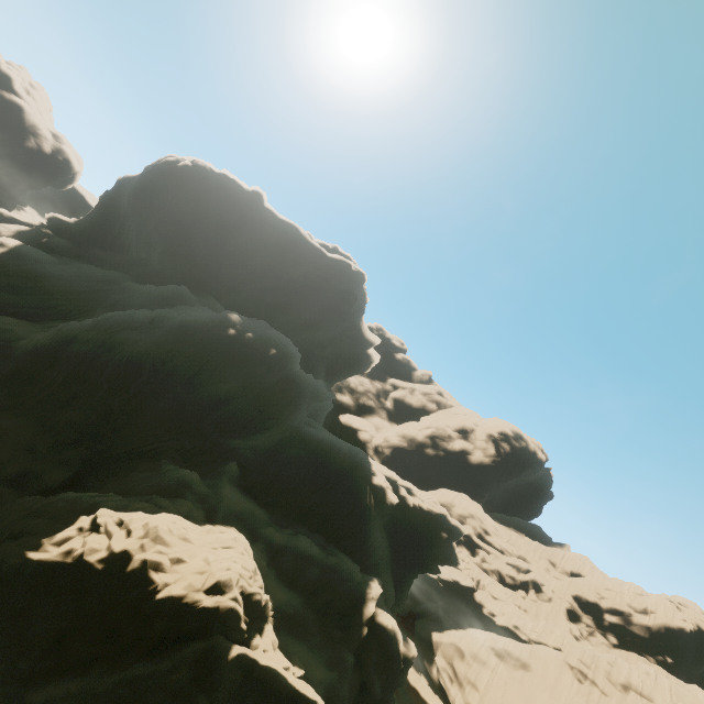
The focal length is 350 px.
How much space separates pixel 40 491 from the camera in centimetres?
2423

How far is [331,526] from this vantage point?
35.0m

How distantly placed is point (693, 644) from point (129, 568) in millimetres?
73012

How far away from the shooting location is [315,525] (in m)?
34.8

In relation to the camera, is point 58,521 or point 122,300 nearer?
point 58,521

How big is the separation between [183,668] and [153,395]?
62.8 feet

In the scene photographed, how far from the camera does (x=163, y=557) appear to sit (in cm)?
1631

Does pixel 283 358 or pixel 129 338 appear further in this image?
pixel 283 358

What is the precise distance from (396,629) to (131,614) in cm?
2210

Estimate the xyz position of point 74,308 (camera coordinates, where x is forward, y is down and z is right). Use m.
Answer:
(37.53, -4.63, -29.61)

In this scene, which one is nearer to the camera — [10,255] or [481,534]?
[10,255]

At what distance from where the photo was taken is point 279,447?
36.4m

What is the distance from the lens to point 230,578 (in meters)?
17.4

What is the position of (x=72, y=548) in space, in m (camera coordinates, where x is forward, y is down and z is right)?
(15.89, 8.86, -12.64)

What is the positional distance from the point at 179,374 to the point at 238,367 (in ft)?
15.8

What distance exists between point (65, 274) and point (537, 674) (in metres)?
69.8

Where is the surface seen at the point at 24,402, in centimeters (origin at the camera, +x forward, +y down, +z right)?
(2752, 391, -2558)

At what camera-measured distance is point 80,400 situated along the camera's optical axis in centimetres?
2758

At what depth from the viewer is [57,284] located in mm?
38688

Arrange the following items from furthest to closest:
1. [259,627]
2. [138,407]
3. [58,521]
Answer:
[138,407] > [259,627] > [58,521]

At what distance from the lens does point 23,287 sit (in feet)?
120

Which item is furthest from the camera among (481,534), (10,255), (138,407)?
(481,534)

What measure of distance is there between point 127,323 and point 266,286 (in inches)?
840
